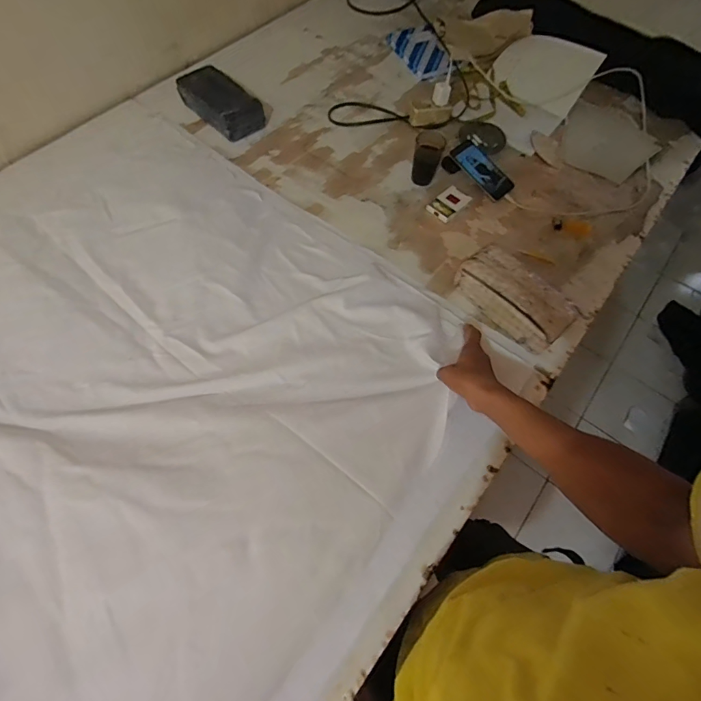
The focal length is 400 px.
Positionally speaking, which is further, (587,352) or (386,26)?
(587,352)

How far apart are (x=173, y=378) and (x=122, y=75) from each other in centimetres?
85.7

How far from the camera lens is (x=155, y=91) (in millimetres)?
1065

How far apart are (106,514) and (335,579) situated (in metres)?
0.330

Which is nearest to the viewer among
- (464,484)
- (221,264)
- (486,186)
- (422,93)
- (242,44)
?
(464,484)

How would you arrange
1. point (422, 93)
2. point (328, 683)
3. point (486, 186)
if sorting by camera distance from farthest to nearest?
1. point (422, 93)
2. point (486, 186)
3. point (328, 683)

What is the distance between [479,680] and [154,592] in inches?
15.40

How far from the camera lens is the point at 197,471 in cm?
57.5

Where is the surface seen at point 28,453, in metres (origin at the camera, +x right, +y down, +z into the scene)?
(-0.490, 0.156, 0.603)

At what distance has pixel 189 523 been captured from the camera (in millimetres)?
538

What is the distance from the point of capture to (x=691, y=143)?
1.001 m

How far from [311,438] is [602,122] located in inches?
43.62

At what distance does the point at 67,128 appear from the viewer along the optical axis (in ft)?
3.150

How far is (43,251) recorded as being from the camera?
30.91 inches

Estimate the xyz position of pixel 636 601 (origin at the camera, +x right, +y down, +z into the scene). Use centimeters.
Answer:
(18.6, 16.3, 25.7)

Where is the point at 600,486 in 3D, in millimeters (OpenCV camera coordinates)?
(273, 148, 434)

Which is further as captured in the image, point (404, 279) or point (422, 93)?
point (422, 93)

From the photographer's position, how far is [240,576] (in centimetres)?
52.1

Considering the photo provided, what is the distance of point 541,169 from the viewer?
0.986m

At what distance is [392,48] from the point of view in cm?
116.2

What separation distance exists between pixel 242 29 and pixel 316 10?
0.789ft

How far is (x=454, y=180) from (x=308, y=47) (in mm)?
634

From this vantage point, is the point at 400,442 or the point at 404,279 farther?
the point at 404,279
